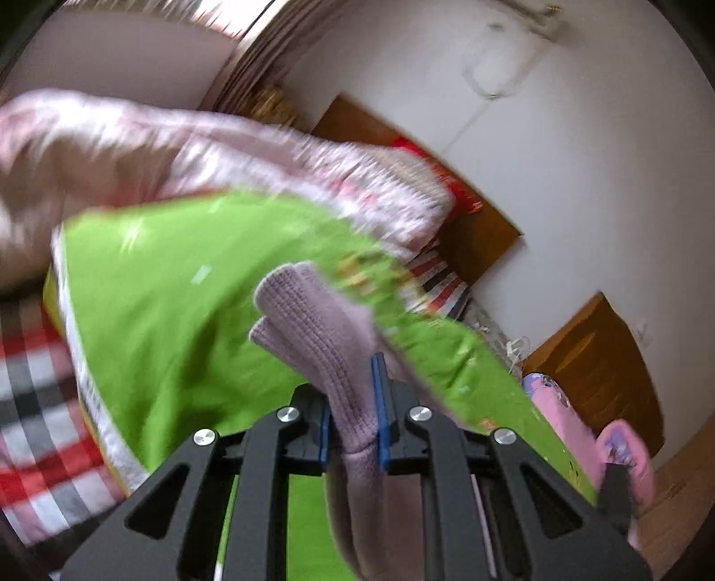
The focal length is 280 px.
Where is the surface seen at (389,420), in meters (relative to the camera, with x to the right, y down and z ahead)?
(0.010, 0.039, 0.079)

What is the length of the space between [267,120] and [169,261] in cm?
149.8

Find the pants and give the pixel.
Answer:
(313, 322)

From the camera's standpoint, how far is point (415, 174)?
3.917 feet

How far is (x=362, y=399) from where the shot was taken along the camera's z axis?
95 mm

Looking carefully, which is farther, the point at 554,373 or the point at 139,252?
the point at 554,373

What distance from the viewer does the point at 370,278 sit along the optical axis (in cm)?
36.9

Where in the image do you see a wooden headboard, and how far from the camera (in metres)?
(483, 233), 1.429 metres

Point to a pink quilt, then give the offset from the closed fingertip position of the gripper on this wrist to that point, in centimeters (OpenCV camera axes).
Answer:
(179,148), offset (-32.0, -29.9, 24.1)

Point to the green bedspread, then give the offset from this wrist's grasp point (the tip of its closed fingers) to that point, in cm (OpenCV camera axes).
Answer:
[179, 291], offset (-15.0, -3.8, 7.0)

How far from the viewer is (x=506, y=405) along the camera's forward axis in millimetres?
421

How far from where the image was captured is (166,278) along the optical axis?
203 mm

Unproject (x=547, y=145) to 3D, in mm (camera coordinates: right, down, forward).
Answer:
(1093, -853, 1134)

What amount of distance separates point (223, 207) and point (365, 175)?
3.183 ft

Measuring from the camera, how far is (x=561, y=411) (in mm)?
1004

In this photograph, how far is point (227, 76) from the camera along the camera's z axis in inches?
44.10

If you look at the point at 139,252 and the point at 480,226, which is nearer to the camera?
the point at 139,252

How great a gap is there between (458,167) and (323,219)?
52.48 inches

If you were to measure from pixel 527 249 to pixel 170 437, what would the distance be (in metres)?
1.690

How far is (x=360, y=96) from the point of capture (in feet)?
4.900

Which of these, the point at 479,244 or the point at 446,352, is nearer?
the point at 446,352

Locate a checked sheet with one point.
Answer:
(31, 402)
